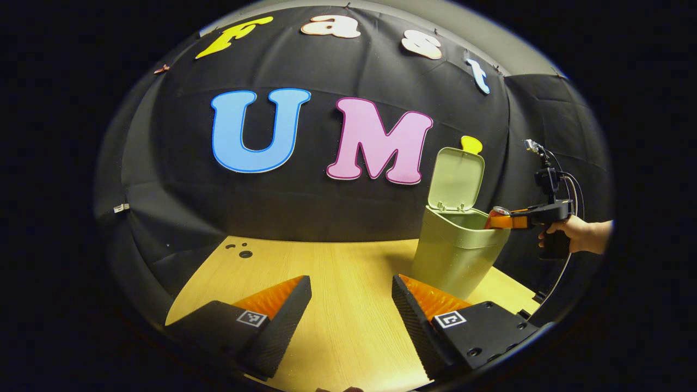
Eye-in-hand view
Along the viewing direction, how far away is pixel x=375, y=302 in centimeters? -> About 38.9 centimetres from the camera.
Along the viewing direction, how far away is pixel x=263, y=117 in centimeters? -> About 40.9 centimetres from the camera.
Along the viewing direction, how far away is pixel x=375, y=234 in centimeters? -> About 67.7 centimetres from the camera.
